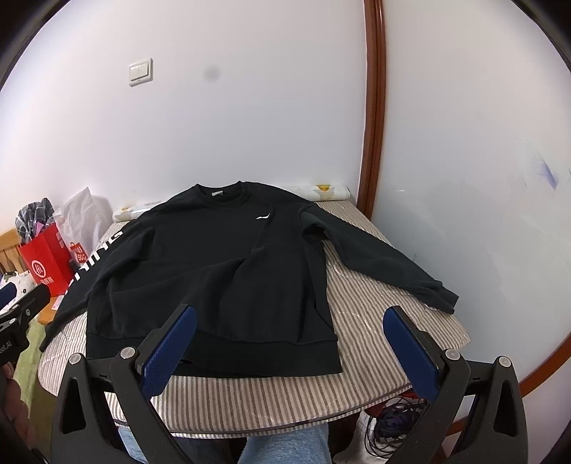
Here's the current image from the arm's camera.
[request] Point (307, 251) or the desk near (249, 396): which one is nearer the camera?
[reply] The desk near (249, 396).
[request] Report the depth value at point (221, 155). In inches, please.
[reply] ~25.6in.
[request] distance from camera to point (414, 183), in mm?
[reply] ~573mm.
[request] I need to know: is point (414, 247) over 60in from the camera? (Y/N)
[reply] N.
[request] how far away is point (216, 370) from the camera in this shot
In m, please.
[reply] ~0.261m.
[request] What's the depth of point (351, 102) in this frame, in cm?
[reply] ~63.7cm.
